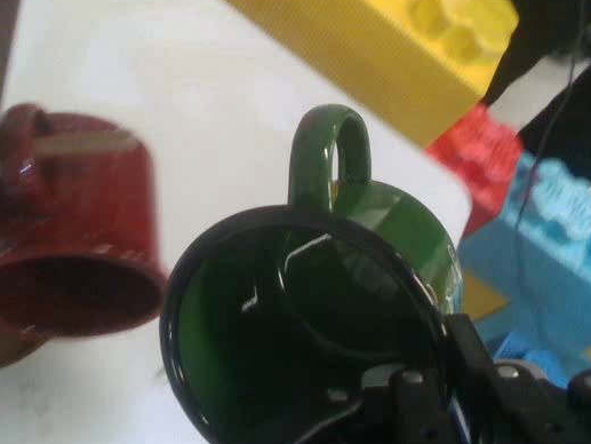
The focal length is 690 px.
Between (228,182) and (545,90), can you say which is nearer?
(228,182)

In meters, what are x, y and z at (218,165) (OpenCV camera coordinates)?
(-0.058, -0.043, 0.531)

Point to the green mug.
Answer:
(321, 322)

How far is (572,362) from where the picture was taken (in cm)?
118.7

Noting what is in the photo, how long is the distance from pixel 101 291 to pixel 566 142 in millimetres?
880

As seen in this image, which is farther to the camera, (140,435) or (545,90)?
(545,90)

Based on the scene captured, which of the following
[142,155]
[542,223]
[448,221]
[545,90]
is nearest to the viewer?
[142,155]

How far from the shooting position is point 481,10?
2.955 feet

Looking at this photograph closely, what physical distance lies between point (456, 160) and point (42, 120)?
2.548 ft

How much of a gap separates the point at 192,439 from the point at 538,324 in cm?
86.8

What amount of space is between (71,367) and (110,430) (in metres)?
0.044

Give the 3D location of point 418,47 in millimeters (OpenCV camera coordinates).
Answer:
(158, -223, 889)

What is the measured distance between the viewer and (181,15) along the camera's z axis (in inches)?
22.82

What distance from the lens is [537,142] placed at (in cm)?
110.7

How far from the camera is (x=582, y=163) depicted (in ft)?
3.557

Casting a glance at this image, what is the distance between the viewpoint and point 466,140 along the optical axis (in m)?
1.026

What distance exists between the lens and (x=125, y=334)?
0.440 metres

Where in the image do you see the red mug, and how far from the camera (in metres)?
[71, 240], 0.308 metres

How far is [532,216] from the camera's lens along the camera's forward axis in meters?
1.031
